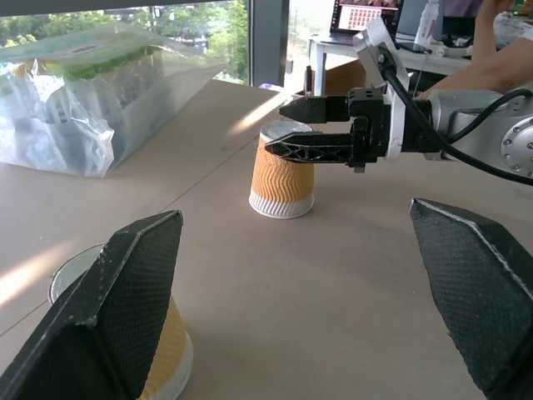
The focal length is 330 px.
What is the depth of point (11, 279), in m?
0.272
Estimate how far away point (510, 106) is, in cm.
24.4
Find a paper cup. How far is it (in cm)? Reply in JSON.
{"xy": [281, 183], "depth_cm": 34.3}
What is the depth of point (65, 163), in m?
0.411
